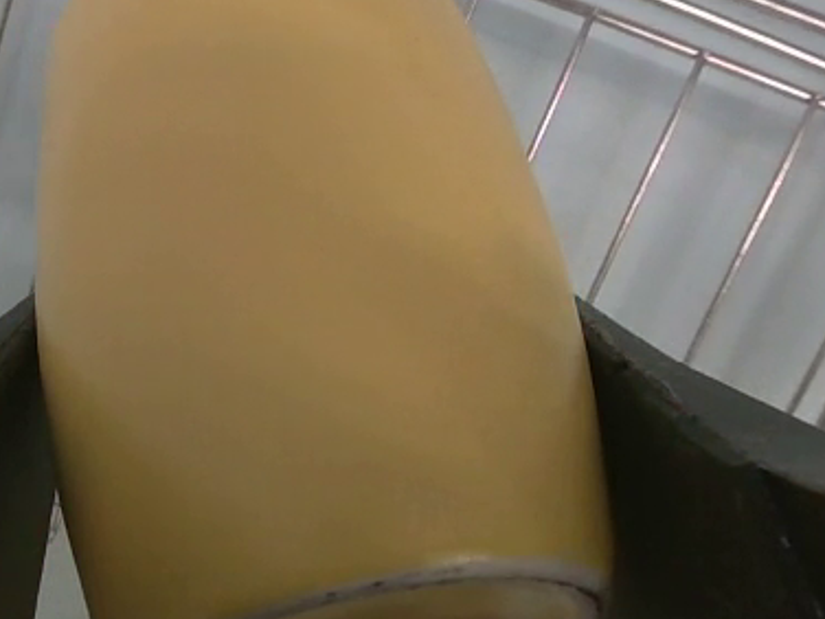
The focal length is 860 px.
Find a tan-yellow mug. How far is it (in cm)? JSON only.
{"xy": [314, 356], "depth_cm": 9.7}
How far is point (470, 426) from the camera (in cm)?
9.5
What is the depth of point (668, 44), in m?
0.23
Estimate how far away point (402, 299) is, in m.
0.10
